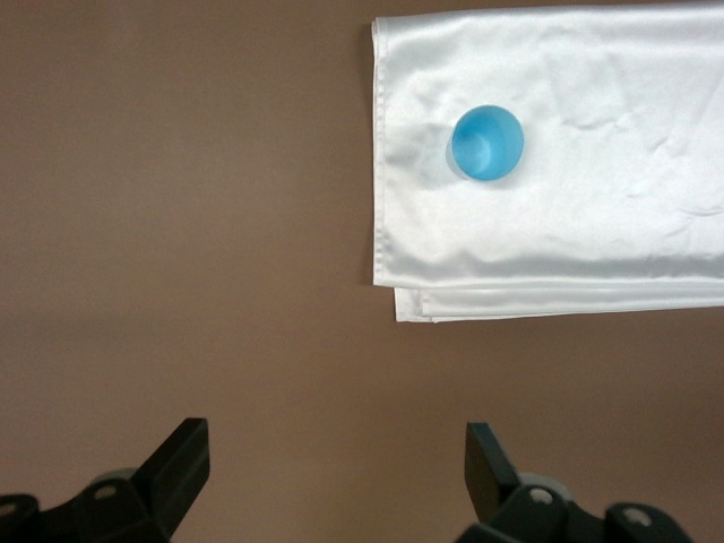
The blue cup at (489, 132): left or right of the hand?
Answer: right
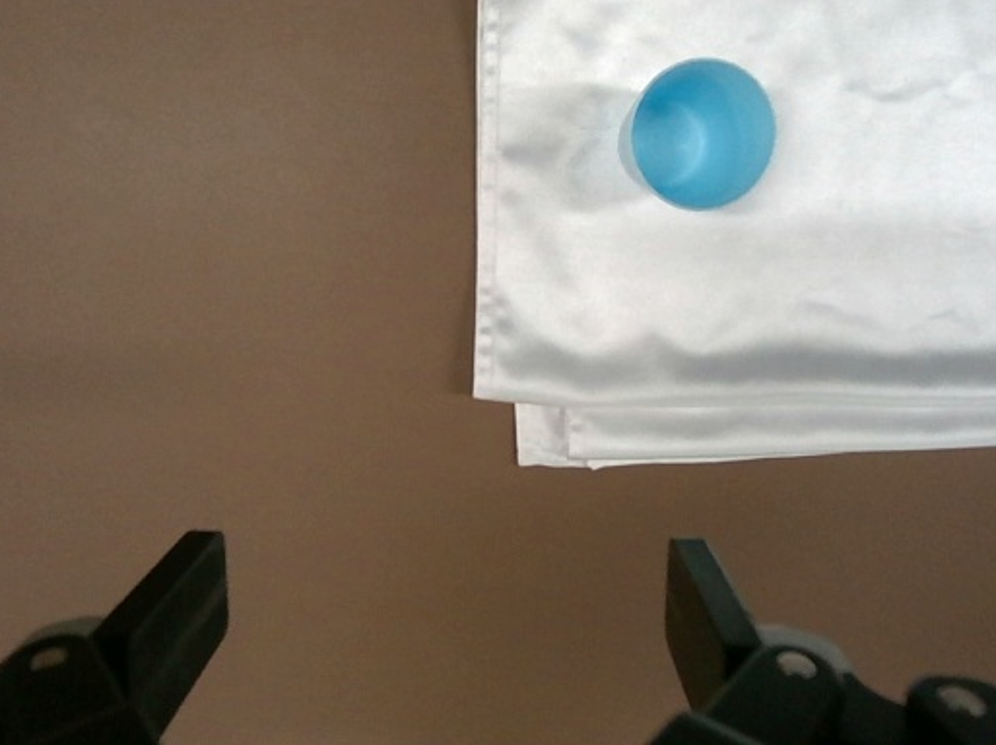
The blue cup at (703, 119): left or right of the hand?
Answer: right
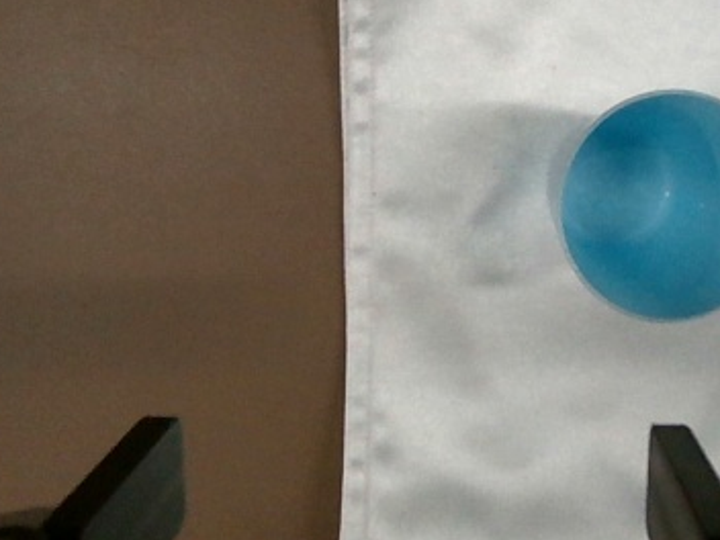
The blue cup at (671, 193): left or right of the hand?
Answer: right
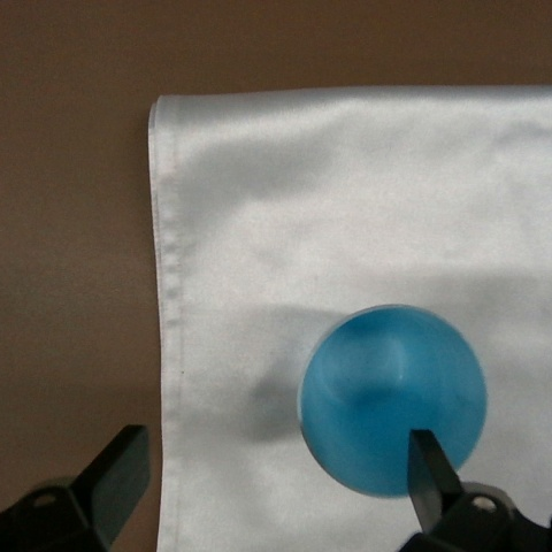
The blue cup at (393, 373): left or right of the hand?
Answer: right
